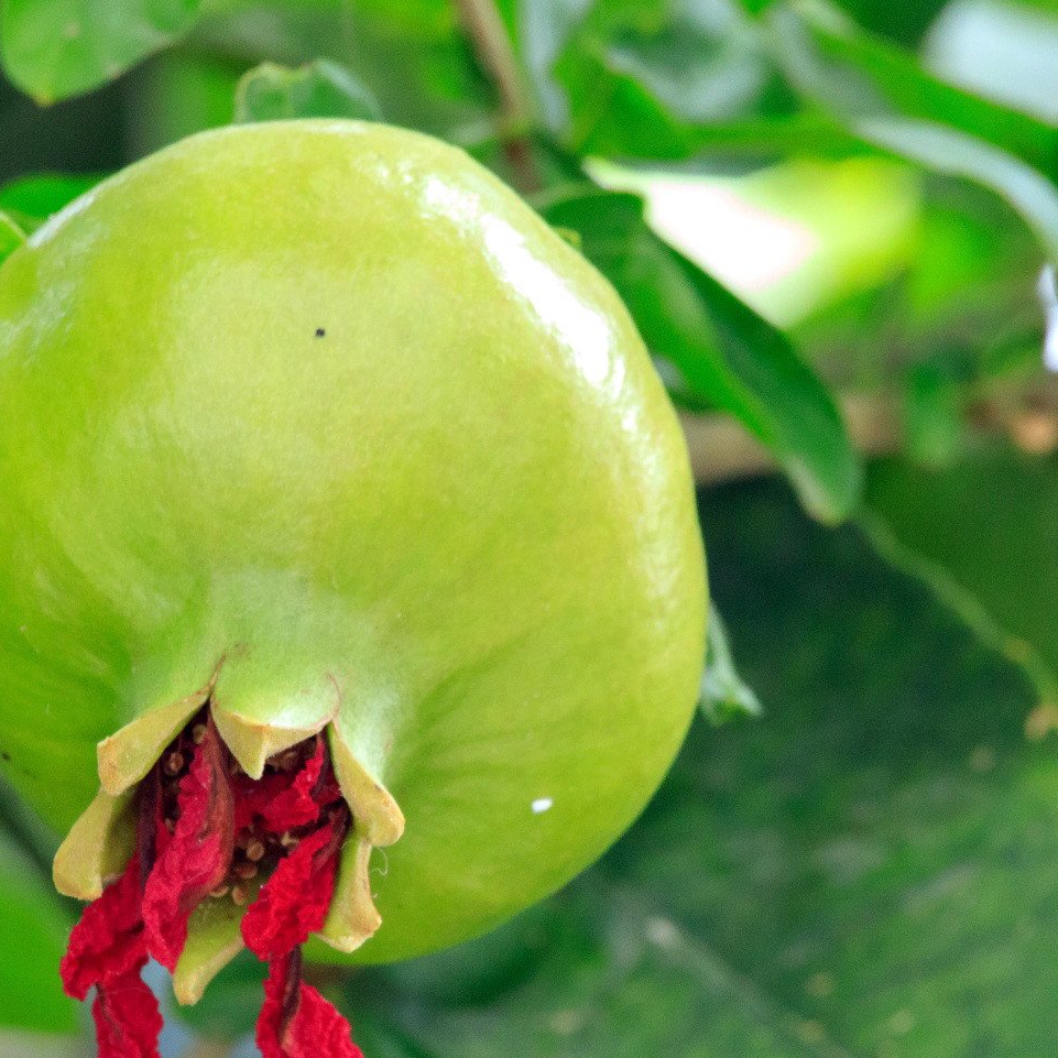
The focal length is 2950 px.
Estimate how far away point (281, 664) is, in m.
0.262
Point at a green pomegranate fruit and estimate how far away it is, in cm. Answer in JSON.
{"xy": [312, 569], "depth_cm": 26.0}
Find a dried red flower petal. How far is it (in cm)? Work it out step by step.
Location: (189, 850)
Edge pixels: (160, 962), (215, 730)
Apparent size = sqrt((215 - 160)^2 + (962 - 730)^2) = 238 px
True size ≈ 2.2 cm
Distance from the camera = focal length * true size / apparent size = 2950 * 2.2 / 238 = 27.3 cm
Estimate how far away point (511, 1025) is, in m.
0.397
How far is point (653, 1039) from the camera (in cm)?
39.2
